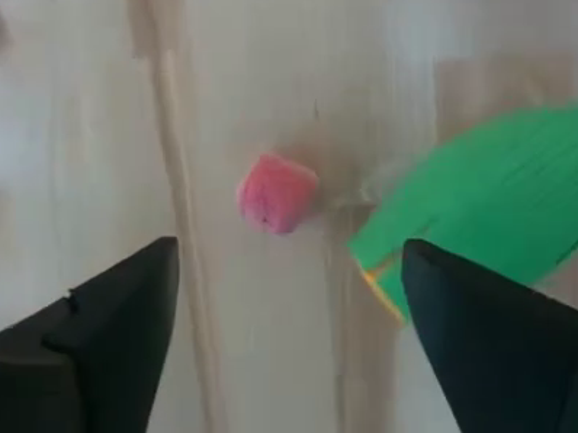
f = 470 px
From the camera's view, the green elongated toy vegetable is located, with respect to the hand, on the right.
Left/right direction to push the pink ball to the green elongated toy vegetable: right.
